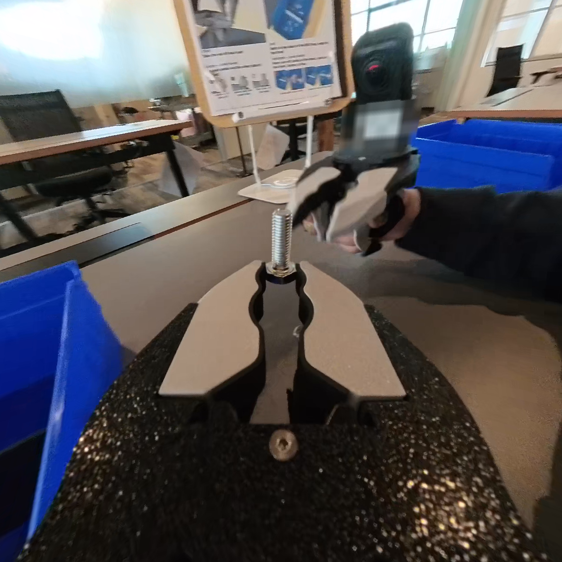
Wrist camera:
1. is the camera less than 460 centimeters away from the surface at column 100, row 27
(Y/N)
Y.
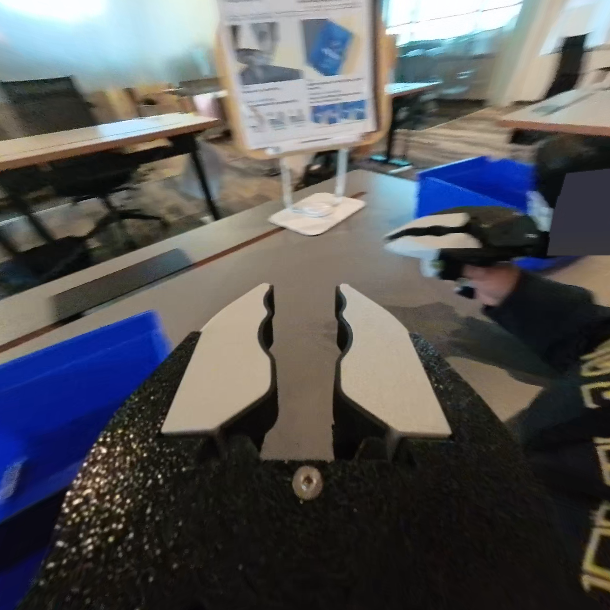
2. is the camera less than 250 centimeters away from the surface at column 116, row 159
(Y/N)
Y.
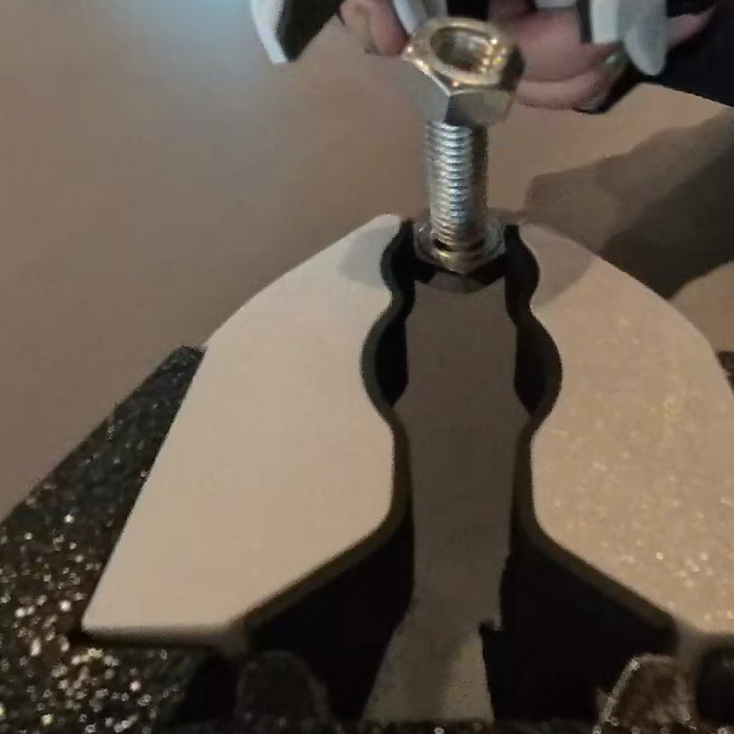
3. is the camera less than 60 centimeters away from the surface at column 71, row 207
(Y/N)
Y.
